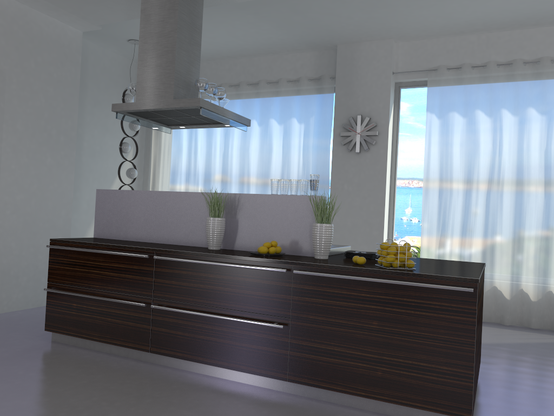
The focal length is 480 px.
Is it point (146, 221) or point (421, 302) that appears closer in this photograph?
point (421, 302)

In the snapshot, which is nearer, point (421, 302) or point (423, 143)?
point (421, 302)

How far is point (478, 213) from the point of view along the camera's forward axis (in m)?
5.77

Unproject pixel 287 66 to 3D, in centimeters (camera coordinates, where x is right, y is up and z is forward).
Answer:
(15, 205, 698)

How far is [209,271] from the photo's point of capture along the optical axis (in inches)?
131

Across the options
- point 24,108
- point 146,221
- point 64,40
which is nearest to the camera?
point 146,221

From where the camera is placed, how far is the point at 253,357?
10.3 feet

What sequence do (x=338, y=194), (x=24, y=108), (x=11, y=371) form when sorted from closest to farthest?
(x=11, y=371), (x=24, y=108), (x=338, y=194)

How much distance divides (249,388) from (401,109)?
4.50 meters

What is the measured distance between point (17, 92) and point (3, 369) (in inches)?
117

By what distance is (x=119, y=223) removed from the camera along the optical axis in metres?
4.29

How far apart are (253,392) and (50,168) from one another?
12.1ft

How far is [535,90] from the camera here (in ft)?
18.3

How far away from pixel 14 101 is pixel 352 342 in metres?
4.23

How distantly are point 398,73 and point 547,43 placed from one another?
67.6 inches

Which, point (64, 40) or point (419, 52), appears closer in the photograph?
point (64, 40)

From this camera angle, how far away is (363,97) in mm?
6337

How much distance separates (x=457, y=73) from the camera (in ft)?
19.5

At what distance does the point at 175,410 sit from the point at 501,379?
2426 mm

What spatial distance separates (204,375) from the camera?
3.35 meters

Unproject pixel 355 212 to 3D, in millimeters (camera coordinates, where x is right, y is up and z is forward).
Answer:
(1037, -61, 6321)

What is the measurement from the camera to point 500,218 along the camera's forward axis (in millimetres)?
5687

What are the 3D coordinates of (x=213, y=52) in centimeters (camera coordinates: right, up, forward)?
(-93, 229, 710)
